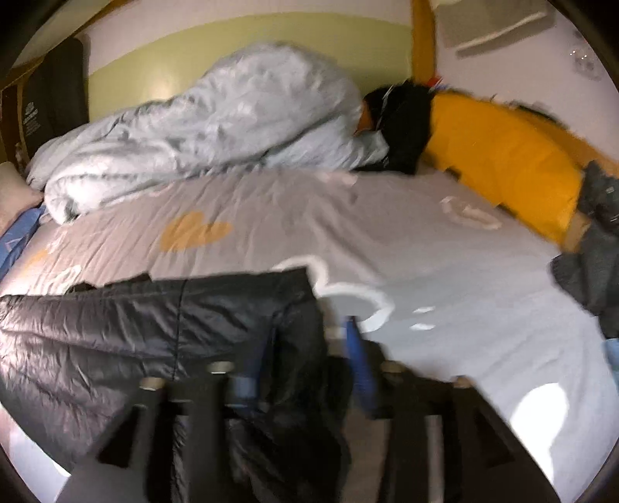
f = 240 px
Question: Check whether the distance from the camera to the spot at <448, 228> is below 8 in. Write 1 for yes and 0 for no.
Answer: 0

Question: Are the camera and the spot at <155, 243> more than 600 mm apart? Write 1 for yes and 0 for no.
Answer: 0

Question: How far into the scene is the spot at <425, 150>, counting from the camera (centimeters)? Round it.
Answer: Maybe 60 cm.

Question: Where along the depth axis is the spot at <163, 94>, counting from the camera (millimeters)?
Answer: Its depth is about 632 mm.

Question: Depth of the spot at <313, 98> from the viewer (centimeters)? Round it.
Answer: I'd estimate 45 cm.

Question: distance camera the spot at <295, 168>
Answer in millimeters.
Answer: Its depth is about 526 mm.

